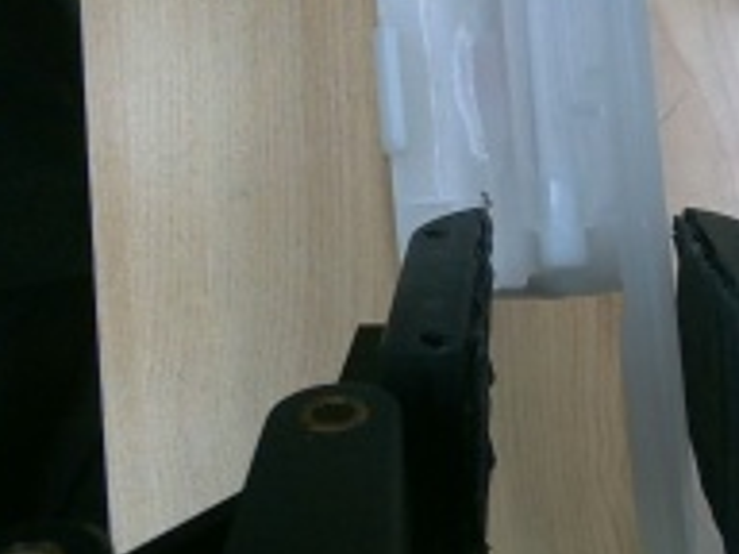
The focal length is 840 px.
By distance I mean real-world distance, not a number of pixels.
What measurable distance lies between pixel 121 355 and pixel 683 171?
0.130 meters

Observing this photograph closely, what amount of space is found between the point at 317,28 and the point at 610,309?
89 mm

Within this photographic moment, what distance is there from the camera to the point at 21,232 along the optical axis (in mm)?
241

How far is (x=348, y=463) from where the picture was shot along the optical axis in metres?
0.065

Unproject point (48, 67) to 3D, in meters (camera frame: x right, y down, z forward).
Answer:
(-0.092, -0.062, 0.259)

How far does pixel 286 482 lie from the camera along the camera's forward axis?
64 mm

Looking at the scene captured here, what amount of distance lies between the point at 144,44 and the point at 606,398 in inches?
5.13

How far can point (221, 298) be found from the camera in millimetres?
194

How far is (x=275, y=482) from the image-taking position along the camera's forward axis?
0.212 ft

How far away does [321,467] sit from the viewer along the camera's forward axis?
0.065m

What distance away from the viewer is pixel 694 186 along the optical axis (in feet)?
0.549

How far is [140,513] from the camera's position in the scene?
0.651 ft

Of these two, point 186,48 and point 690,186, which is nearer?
point 690,186

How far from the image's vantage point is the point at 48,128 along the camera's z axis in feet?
0.818

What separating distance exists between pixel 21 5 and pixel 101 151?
9.3 cm

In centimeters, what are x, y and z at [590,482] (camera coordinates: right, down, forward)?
(4.7, 4.4, 17.4)

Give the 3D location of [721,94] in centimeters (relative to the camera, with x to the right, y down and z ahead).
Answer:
(7.4, -3.9, 16.6)

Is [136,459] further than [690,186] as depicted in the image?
Yes

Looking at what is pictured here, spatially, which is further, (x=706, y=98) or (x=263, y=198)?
(x=263, y=198)

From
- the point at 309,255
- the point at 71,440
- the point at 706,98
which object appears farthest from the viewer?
the point at 71,440

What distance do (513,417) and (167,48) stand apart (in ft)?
0.372

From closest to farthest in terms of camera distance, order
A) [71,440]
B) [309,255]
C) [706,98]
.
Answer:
[706,98], [309,255], [71,440]
